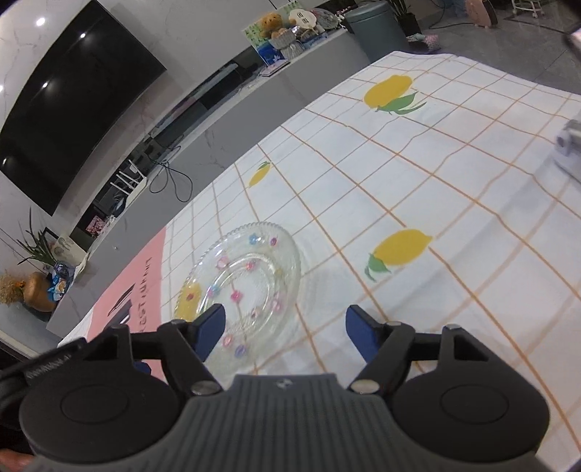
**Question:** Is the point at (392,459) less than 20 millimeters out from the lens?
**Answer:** no

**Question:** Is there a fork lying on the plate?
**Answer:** No, there is no fork on the plate.

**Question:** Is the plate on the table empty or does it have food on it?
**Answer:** The plate is empty.

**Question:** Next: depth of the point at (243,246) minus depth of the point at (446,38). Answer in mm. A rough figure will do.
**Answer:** -757 millimeters

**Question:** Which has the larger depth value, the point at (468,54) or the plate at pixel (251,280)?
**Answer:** the point at (468,54)

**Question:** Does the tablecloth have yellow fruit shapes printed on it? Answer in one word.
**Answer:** Yes

